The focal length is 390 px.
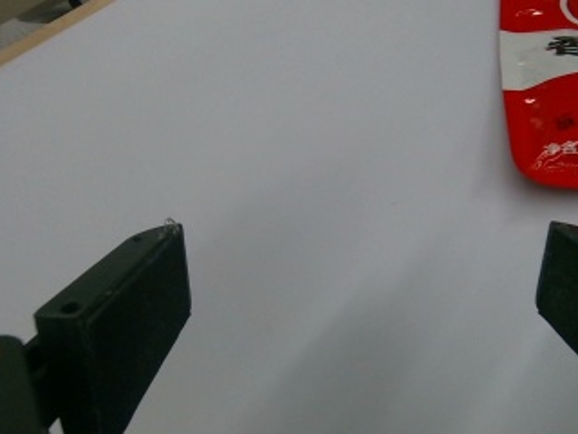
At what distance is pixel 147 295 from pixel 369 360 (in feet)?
0.303

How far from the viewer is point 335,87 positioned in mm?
229

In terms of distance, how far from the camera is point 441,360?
13.5 cm

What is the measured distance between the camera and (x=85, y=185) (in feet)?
0.763

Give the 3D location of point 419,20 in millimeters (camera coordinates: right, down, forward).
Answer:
(85, -127, 246)

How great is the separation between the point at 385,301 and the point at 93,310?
11.3 centimetres

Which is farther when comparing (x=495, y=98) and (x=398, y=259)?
(x=495, y=98)

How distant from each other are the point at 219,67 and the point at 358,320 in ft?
0.645

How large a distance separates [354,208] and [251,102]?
0.339ft

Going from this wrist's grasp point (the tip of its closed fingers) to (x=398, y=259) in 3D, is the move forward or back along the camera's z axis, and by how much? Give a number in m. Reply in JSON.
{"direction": "forward", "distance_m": 0.048}

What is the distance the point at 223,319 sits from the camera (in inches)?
6.49

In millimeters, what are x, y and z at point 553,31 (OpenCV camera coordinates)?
(149, -105, 208)

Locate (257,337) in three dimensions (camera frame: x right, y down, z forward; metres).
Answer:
(-0.012, 0.048, 0.157)

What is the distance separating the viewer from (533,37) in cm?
20.9

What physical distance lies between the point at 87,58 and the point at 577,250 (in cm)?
34.6

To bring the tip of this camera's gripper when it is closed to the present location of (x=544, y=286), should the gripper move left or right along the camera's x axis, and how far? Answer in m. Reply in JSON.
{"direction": "right", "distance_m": 0.041}

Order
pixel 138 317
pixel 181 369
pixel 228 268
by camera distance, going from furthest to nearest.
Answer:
pixel 228 268, pixel 181 369, pixel 138 317

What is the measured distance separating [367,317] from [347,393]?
29 mm

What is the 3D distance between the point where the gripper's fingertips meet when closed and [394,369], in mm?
56

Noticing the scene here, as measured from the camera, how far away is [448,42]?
22.8 cm

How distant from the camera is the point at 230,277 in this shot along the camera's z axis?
0.575 feet

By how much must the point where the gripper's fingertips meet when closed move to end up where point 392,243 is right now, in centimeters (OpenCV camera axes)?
(2.6, 0.4, 5.2)

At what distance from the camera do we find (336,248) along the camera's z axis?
170 mm

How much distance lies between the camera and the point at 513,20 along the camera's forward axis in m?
0.222

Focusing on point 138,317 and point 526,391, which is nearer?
point 138,317

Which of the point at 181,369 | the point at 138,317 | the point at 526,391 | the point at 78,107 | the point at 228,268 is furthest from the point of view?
the point at 78,107

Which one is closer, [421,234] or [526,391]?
[526,391]
